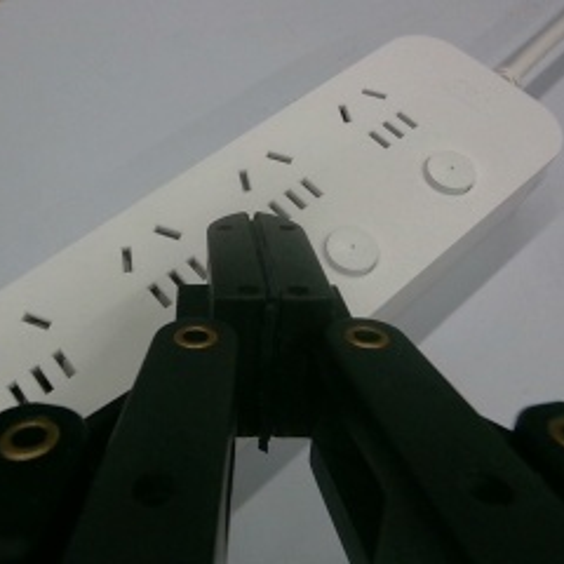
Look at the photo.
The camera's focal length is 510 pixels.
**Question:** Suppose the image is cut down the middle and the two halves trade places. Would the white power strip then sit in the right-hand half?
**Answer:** No

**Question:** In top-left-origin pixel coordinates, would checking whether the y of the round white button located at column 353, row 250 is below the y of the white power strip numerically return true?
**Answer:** No

